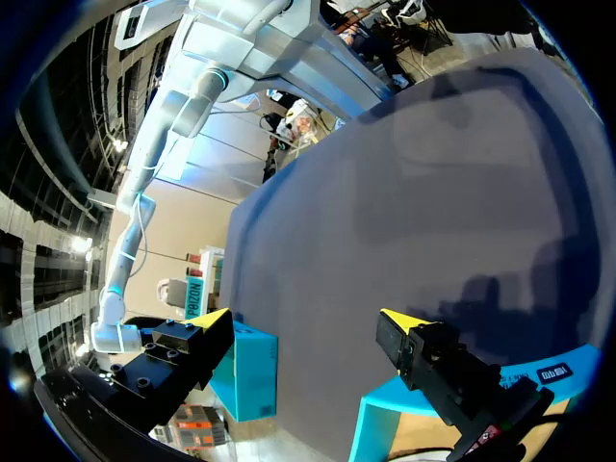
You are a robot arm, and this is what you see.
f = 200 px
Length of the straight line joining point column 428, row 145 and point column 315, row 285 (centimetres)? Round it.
Best guess: 42 centimetres.
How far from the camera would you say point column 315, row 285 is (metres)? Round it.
Around 0.51 metres.
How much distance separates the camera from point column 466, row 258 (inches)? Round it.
10 inches, roughly.
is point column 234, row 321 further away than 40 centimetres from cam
yes
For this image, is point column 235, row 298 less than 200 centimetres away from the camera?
yes
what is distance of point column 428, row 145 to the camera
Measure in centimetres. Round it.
About 34 centimetres.
